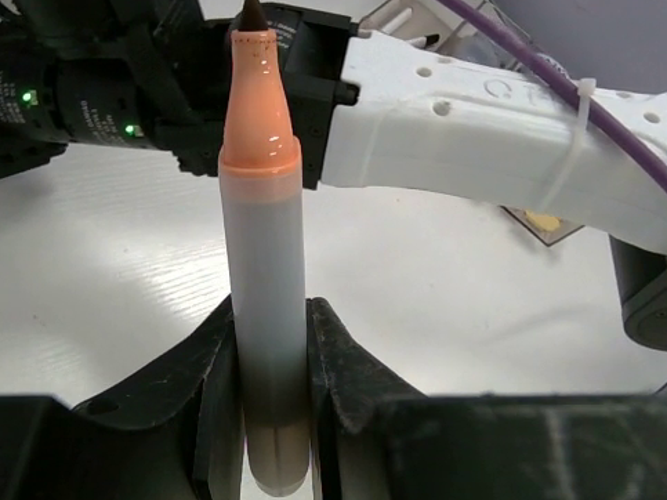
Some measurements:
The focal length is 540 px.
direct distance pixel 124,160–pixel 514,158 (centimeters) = 30.2
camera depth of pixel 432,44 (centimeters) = 69.8
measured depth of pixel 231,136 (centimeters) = 8.7
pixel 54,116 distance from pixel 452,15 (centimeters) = 61.5
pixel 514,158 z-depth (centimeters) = 25.3
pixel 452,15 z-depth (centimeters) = 73.9
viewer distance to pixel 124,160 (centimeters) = 42.0
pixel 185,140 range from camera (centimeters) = 24.3
